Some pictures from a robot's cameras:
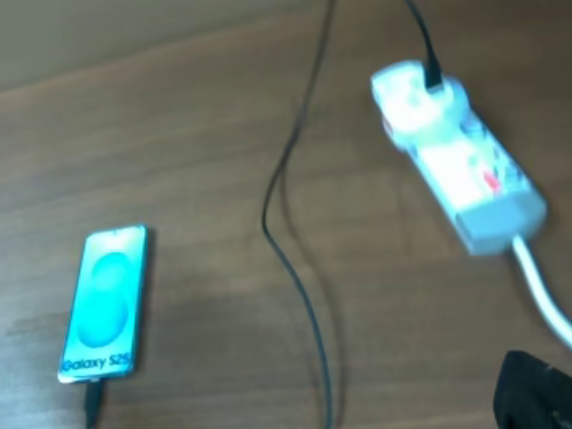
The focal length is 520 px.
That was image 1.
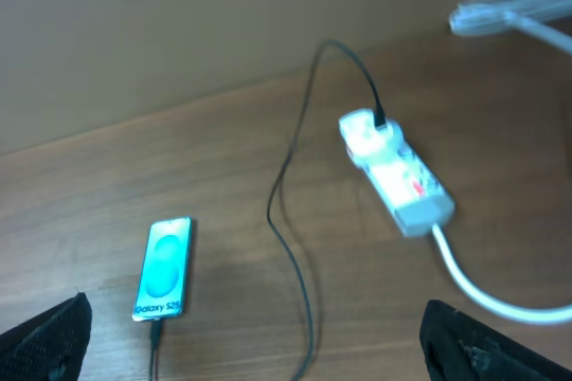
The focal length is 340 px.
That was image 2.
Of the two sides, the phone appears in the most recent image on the left.
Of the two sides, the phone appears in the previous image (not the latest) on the left.
